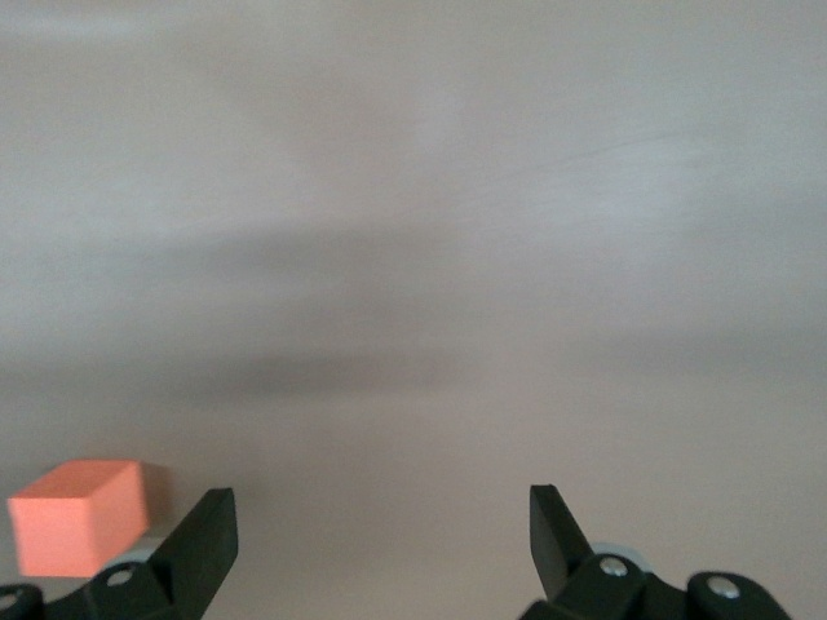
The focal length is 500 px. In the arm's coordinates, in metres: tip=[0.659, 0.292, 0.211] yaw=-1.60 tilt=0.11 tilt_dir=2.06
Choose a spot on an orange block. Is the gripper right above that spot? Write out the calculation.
Orange block: at (82, 516)
Going straight down, the gripper lands at: (424, 347)
Error right in the image: about -0.225 m
Error up in the image: about -0.101 m
Image right, in the arm's axes = (cos(yaw), sin(yaw)) = (cos(-1.60), sin(-1.60)) = (-0.029, -1.000)
Image up, in the arm's axes = (-sin(yaw), cos(yaw)) = (1.000, -0.029)
Move = error right * image right + error up * image up = -0.225 * (-0.029, -1.000) + (-0.101) * (1.000, -0.029) = (-0.094, 0.228) m
Goal = tip + move = (0.659, 0.292) + (-0.094, 0.228) = (0.565, 0.520) m
Distance to move = sqrt((-0.094)^2 + 0.228^2) = 0.247 m
Lined up (within 0.02 m)? 0.247 >= 0.02, so no
